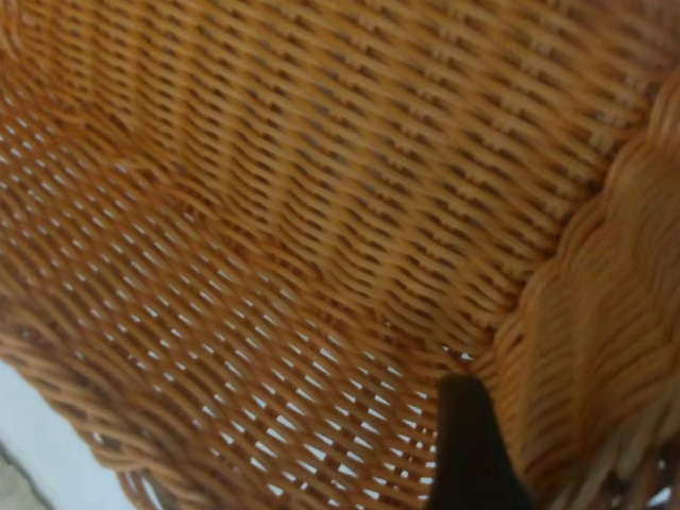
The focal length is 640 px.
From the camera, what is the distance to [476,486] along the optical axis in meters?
0.08

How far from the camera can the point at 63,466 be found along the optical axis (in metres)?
0.40

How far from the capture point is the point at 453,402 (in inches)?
4.33

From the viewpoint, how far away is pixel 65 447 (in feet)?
1.29

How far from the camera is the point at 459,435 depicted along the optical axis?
9.8 cm

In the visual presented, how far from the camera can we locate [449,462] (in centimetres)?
9.0

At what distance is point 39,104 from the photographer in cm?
25.4

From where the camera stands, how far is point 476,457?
9.2 cm
